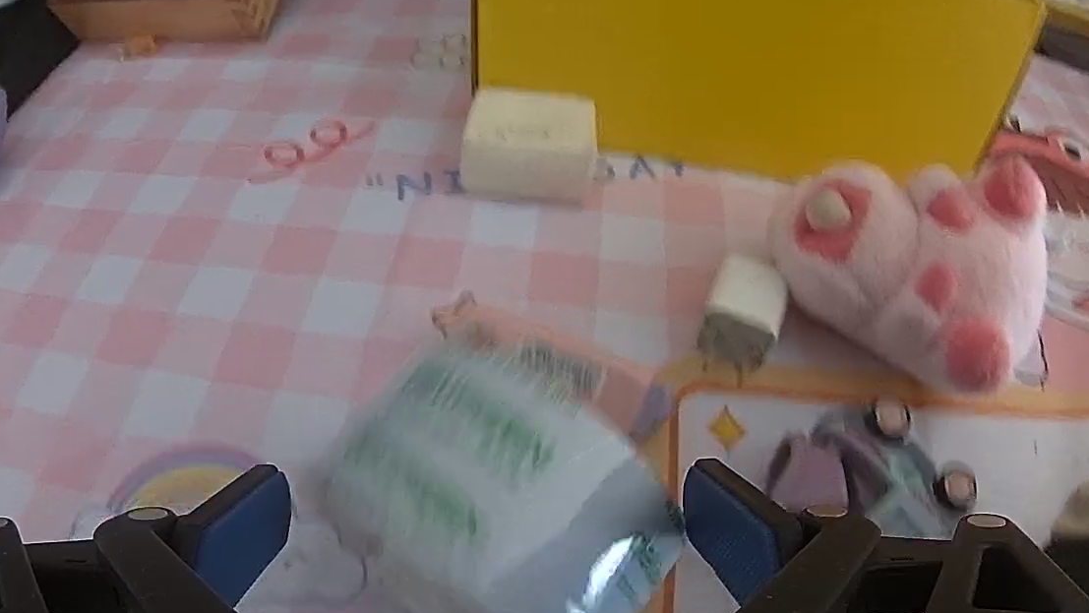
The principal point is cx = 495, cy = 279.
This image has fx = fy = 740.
quick one: x, y, z of the white charger plug from the camera in cm? axes x right, y down, z forward.
(8.5, 0.3, 23.4)

